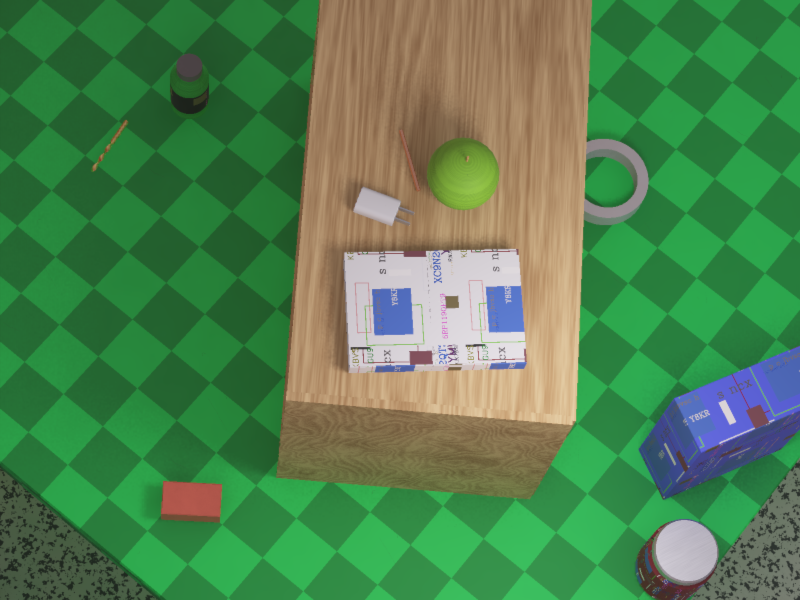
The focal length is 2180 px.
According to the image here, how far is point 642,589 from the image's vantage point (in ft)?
8.085

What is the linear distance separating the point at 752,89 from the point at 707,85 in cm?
5.6

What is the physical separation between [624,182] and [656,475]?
0.370 metres

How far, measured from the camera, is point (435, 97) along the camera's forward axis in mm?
2312

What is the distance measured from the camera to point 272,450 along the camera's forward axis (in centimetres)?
248.1

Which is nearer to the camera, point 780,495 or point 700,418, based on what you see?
point 700,418

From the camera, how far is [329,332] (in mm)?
2214

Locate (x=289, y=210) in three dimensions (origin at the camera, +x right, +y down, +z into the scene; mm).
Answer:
(-131, -106, 2581)

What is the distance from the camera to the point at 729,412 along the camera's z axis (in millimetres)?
2326

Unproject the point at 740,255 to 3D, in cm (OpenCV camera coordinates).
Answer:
(40.7, -5.3, 261.1)

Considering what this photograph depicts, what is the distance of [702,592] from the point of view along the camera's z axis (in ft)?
10.212

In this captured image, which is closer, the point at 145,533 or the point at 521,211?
the point at 521,211

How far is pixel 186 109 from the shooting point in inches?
101.67

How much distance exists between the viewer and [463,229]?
2.264m

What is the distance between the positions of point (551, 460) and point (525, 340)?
0.168m

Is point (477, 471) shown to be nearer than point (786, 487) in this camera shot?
Yes

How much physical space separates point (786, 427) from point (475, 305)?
0.416 metres
